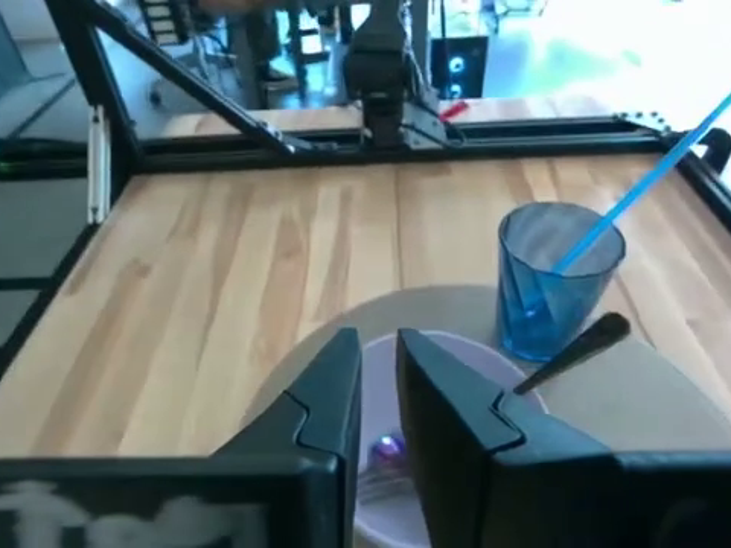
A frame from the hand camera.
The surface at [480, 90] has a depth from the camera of 2236 mm.
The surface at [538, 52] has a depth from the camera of 3055 mm.
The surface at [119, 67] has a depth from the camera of 610 mm.
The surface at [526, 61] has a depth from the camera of 2968 mm.
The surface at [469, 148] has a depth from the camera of 665 mm.
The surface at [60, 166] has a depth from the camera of 699 mm.
